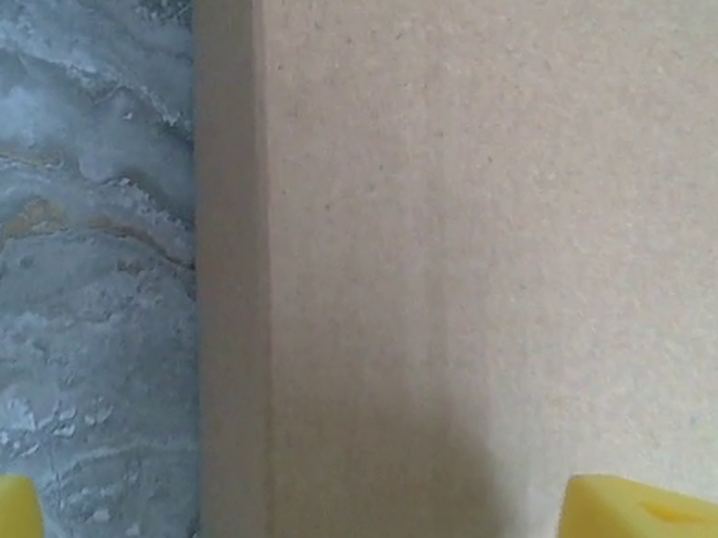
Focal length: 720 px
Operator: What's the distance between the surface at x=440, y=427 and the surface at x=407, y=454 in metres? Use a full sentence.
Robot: A straight line from the surface at x=440, y=427 to the surface at x=407, y=454 would be 0.006 m long.
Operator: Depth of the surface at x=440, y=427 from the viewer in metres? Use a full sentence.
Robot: The distance from the camera to the surface at x=440, y=427 is 0.101 m.
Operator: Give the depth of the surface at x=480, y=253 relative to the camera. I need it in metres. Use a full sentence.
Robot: The distance from the camera to the surface at x=480, y=253 is 0.105 m.
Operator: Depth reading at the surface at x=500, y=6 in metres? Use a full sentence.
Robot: By my estimate, the surface at x=500, y=6 is 0.107 m from the camera.
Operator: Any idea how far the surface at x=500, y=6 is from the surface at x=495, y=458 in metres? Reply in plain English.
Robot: Straight-line distance, the surface at x=500, y=6 to the surface at x=495, y=458: 0.066 m.
